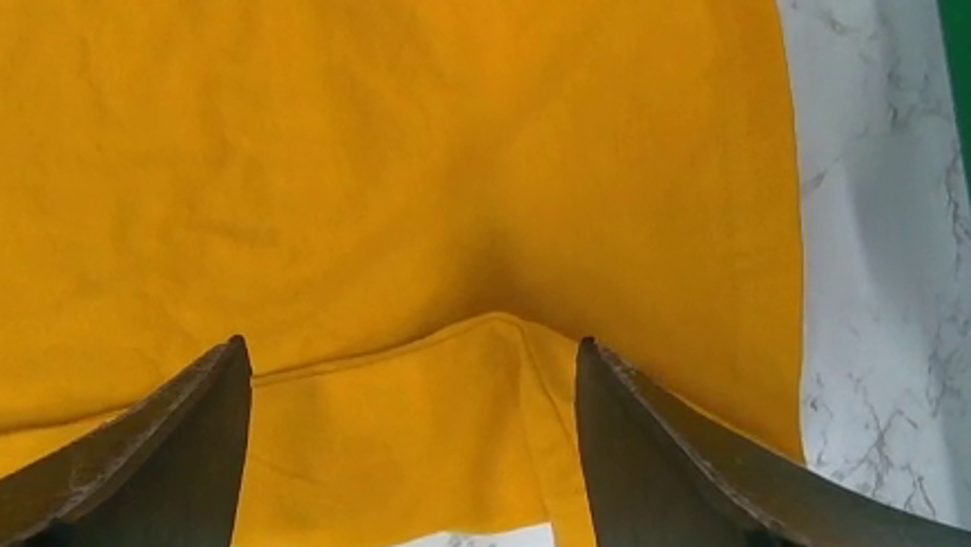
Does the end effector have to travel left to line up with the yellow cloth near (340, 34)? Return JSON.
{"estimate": true}
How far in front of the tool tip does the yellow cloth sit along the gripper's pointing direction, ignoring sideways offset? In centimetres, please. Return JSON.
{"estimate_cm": 14}
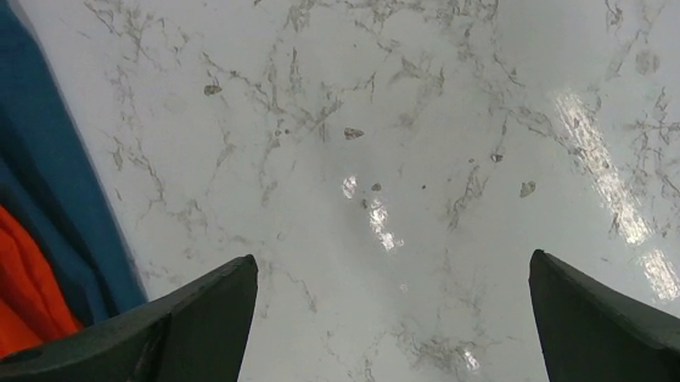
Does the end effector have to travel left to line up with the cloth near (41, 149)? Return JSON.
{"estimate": true}
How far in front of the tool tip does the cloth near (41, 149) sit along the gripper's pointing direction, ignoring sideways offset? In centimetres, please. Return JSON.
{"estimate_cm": 12}
